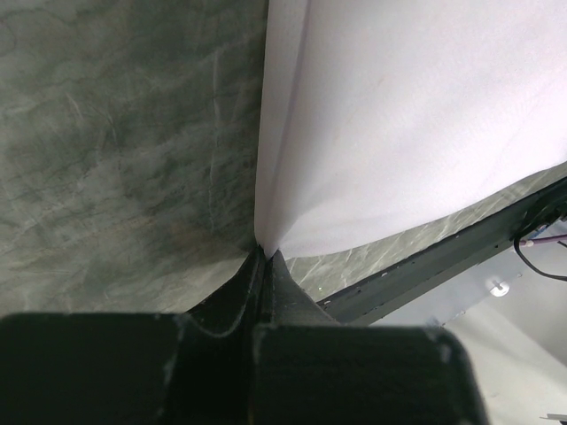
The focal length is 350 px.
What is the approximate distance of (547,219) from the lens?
0.369 metres

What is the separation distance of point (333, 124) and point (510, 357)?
3.966ft

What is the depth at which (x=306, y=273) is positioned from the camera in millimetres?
198

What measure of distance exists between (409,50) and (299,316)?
82mm

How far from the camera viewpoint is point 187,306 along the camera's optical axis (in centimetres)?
16.0

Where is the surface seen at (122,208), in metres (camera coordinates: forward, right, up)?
(0.100, -0.046, 0.002)

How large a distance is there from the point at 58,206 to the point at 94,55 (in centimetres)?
4.2

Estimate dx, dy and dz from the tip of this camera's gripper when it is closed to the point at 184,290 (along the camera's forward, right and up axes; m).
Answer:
(-0.001, -0.036, -0.015)

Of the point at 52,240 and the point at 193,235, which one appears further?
the point at 193,235

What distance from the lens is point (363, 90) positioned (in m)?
0.104

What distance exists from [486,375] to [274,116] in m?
1.258

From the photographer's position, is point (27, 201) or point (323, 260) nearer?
point (27, 201)

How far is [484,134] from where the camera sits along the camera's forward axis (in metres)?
0.157

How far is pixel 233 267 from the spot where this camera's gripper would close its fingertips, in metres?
0.018

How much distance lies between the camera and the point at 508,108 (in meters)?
0.151

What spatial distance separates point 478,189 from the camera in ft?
0.627

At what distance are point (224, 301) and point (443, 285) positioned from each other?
388 millimetres

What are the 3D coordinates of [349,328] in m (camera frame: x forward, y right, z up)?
(0.033, 0.006, -0.011)

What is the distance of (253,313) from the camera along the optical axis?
3.19 inches

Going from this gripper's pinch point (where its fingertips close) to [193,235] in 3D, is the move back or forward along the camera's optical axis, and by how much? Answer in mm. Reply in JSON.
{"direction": "back", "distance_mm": 25}

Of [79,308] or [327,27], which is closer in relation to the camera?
[327,27]

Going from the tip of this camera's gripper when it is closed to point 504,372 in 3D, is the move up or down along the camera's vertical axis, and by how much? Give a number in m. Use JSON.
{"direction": "down", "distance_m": 0.454}

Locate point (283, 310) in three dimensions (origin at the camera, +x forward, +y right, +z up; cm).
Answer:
(8.2, 0.0, -2.3)

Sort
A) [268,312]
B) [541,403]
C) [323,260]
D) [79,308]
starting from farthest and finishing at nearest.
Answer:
[541,403] → [323,260] → [79,308] → [268,312]

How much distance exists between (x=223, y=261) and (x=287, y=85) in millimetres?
81

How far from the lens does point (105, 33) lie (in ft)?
0.218

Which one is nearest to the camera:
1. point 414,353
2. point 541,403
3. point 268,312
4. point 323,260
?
point 414,353
